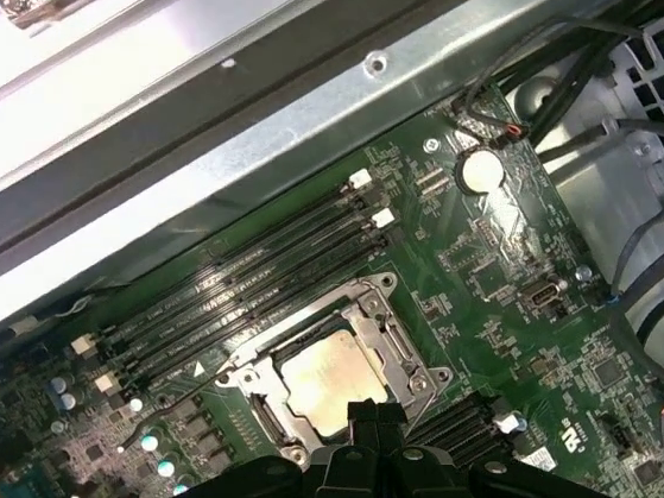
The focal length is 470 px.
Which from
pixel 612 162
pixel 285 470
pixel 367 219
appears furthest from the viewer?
pixel 612 162

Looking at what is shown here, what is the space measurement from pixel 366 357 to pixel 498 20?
6.98 inches

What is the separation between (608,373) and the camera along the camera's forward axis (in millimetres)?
240

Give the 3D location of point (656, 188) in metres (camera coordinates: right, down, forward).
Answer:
(0.178, -0.033, 0.249)

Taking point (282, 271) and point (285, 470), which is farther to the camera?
point (282, 271)

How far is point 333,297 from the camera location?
23.5 cm

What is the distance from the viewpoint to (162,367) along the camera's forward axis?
237 mm

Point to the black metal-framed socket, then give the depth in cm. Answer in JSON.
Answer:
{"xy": [384, 309], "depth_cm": 23.2}

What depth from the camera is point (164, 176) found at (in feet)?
0.27

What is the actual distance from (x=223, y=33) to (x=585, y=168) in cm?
20.9

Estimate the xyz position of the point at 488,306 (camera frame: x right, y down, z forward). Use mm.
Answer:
(80, 29, 238)

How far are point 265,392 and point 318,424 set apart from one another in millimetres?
31

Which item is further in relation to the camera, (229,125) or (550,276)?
(550,276)

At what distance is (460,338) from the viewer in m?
0.24

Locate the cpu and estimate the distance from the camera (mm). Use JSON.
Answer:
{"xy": [328, 374], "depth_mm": 231}

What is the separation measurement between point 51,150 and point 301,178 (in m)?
0.14

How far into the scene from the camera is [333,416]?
0.763ft

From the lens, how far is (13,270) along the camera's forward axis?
0.275ft

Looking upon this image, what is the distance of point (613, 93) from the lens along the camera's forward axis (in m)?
0.25
